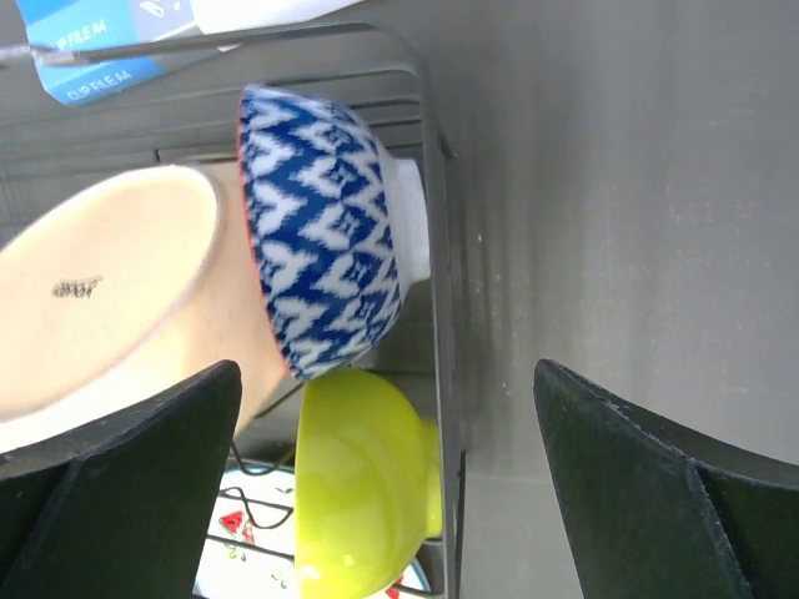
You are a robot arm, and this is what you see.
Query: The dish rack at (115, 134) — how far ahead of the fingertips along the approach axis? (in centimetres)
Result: 20.9
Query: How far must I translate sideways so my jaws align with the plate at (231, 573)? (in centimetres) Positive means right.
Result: -13.3
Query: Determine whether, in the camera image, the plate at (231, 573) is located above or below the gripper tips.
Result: Below.
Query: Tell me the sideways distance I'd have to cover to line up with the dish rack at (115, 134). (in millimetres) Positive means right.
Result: -181
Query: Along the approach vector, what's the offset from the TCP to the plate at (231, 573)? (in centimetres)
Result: 0.5
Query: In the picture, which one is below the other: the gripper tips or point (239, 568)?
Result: Point (239, 568).
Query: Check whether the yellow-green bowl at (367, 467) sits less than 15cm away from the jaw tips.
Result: Yes.
